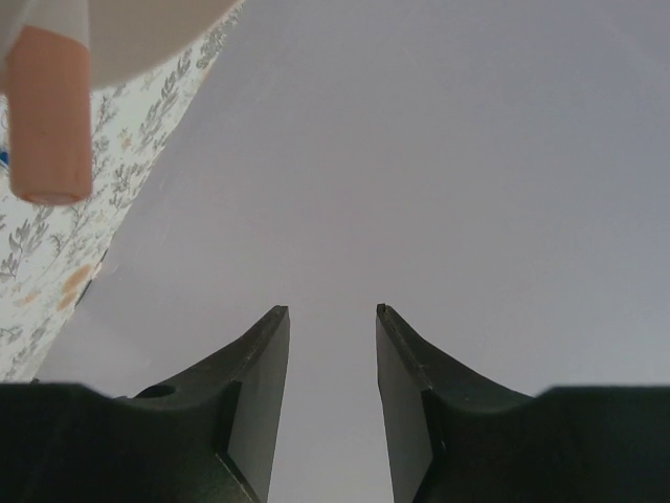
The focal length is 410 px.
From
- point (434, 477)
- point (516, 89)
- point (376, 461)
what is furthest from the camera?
point (376, 461)

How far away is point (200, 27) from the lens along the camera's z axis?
0.392 feet

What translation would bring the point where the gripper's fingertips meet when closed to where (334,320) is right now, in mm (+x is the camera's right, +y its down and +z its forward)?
(0, 59, 351)

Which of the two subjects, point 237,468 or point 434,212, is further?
point 434,212

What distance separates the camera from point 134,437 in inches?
1.71

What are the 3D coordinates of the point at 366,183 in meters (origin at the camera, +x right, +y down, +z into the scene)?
(0.034, -0.077, 0.438)

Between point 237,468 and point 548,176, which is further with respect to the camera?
point 548,176

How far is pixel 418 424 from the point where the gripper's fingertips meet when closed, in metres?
0.08

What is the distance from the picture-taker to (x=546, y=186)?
1.359 feet

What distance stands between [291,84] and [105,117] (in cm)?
18.8

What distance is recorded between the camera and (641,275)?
433 millimetres

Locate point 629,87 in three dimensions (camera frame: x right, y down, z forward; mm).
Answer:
(271, -155, 374)

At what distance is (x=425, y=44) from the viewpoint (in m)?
0.38

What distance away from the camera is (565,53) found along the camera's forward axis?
14.66 inches

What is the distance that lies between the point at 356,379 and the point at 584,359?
272 mm

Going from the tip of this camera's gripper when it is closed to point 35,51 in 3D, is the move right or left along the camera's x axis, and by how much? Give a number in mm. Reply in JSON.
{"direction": "left", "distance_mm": 51}

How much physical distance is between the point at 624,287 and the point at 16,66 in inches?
20.74

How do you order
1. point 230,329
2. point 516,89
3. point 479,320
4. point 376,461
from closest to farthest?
1. point 516,89
2. point 479,320
3. point 230,329
4. point 376,461

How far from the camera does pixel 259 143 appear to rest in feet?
1.43

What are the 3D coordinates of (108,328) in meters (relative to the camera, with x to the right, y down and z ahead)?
(-0.308, 0.098, 0.554)

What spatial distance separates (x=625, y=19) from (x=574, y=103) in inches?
2.93

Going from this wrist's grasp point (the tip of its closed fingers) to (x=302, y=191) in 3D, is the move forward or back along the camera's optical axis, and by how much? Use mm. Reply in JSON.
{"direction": "forward", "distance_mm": 301}

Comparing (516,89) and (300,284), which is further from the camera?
(300,284)

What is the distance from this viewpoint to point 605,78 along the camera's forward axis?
1.229 ft

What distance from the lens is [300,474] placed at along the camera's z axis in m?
0.60

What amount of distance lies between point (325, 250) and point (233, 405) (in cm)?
40.2

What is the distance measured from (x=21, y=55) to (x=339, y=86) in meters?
0.37
